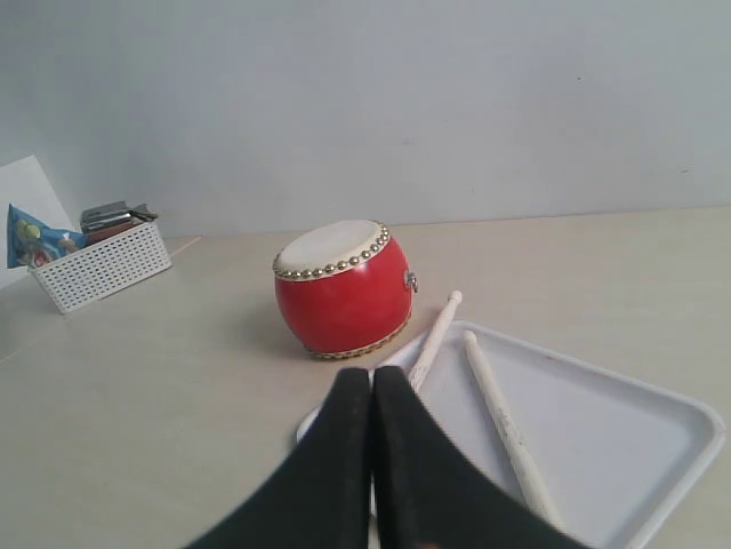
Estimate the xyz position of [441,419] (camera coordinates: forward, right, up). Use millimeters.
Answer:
(439, 60, -129)

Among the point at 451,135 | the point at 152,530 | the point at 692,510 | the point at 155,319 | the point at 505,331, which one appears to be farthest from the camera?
the point at 155,319

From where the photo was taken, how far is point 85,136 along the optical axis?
1206 mm

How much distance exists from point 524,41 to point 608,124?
13.1 centimetres

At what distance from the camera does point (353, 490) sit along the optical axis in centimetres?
7.3

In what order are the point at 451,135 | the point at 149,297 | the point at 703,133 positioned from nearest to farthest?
the point at 703,133 → the point at 451,135 → the point at 149,297

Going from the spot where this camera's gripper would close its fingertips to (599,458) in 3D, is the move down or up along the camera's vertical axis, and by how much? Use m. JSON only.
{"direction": "down", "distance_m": 0.097}

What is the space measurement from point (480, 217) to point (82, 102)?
33.38 inches

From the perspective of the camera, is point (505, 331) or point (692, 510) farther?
point (505, 331)

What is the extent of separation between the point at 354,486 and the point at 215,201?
1.056 meters

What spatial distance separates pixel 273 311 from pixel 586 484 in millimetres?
450

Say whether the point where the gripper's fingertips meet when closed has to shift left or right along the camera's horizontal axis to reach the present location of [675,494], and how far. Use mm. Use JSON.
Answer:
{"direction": "right", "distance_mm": 173}

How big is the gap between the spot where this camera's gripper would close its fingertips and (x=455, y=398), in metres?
0.352

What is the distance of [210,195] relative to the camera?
1.078 m

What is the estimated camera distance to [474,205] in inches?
30.74

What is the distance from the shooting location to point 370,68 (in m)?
0.757

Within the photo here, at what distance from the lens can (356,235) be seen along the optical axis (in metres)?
0.557

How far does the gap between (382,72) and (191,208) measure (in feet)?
1.818

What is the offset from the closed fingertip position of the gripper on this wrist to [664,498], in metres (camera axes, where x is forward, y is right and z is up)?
(0.202, 0.169, -0.105)

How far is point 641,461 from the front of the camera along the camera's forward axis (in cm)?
35.0

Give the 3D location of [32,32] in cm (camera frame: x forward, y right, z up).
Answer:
(111.6, -65.1, 43.3)

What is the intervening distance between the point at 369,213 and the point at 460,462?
32.07 inches

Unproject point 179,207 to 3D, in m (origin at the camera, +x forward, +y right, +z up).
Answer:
(1.157, -0.377, 0.093)

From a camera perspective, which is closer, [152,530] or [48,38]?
[152,530]

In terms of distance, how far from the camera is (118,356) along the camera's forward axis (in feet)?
2.410

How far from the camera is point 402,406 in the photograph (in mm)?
97

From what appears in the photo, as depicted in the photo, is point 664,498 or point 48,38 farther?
point 48,38
